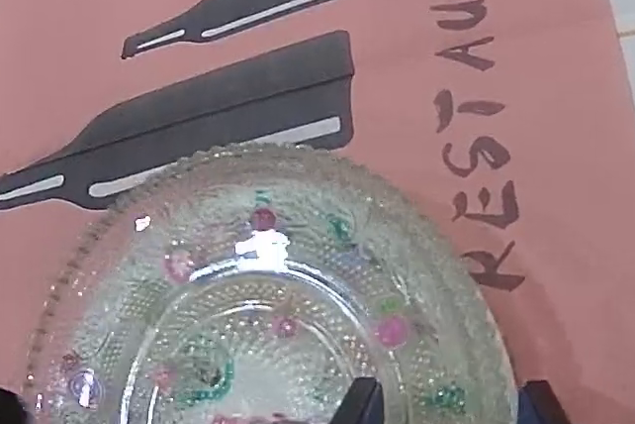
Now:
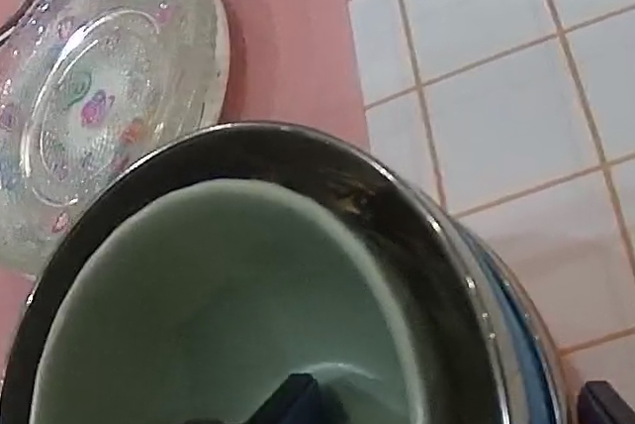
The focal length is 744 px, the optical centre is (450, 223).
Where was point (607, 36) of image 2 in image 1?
out of view
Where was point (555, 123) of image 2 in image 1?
out of view
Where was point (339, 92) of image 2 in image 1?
out of view
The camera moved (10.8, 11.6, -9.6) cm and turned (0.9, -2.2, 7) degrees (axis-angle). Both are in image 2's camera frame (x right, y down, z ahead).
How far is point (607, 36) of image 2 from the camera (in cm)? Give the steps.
In image 1: out of view, so can't triangulate
Depth by eye ~ 22.4 cm
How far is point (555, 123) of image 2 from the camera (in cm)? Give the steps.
In image 1: out of view, so can't triangulate
Depth by eye ~ 22.1 cm
